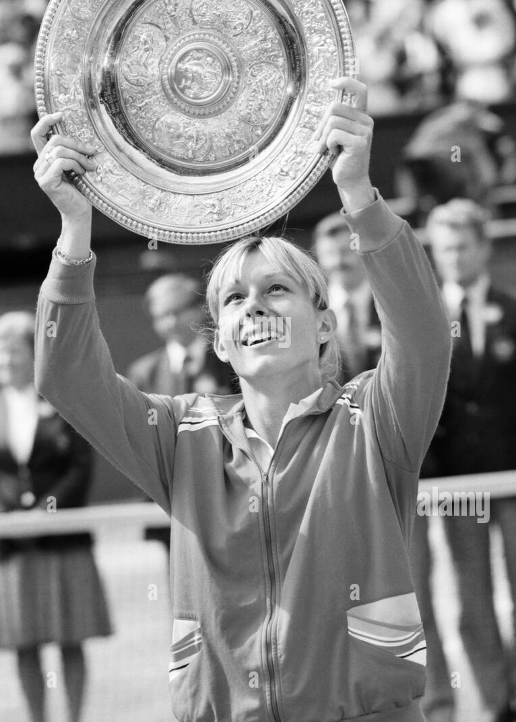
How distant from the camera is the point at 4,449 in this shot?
9.49 m

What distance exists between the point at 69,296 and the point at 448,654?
4561 mm

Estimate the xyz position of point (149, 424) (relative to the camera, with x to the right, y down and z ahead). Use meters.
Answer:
(-0.19, 0.11, 4.61)

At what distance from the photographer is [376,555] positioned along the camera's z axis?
4.30 m

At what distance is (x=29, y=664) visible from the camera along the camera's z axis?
8.94 metres

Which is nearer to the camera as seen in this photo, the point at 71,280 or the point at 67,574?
the point at 71,280

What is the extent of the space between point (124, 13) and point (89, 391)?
0.83 m

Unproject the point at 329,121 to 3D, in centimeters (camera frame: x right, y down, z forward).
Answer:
(12, -39, 430)

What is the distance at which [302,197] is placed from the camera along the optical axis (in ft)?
15.2

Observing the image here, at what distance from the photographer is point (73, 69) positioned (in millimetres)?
4785

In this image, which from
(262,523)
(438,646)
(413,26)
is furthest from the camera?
(413,26)

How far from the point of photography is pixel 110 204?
4.61m

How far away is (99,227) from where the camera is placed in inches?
542

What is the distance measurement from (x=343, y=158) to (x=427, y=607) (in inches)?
182

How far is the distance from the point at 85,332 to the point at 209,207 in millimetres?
409

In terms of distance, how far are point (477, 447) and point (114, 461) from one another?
4.79 m

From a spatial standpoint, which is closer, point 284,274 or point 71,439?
point 284,274

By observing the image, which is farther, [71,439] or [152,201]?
[71,439]

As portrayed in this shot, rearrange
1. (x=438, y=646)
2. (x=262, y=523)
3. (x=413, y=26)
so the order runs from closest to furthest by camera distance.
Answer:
(x=262, y=523) < (x=438, y=646) < (x=413, y=26)

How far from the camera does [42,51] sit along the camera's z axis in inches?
186

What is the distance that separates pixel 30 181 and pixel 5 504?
15.9ft

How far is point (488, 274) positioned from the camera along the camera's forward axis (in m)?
9.50

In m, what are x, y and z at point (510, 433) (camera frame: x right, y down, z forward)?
(0.88, 0.25, 9.22)
